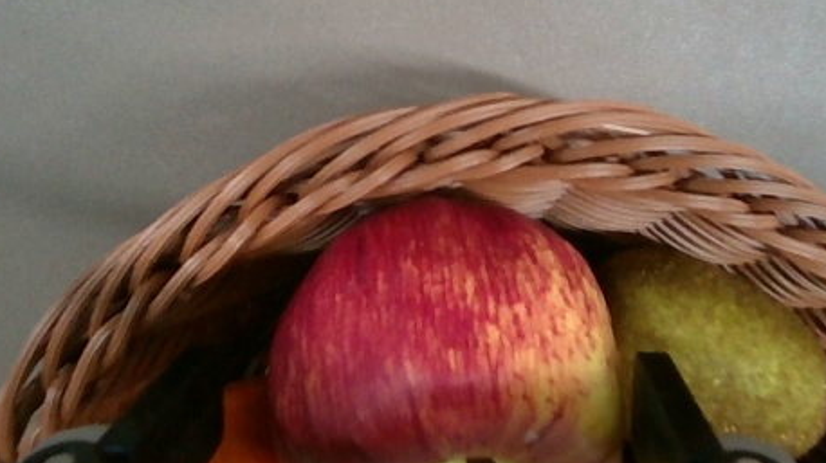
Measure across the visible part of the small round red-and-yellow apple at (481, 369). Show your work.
Real span: about 6.5 cm
Edge pixels: (271, 389), (616, 357)
Apparent span = sqrt((616 - 271)^2 + (389 - 357)^2) = 346 px
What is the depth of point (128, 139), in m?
0.199
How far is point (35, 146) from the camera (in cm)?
19.7
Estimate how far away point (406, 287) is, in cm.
12.5
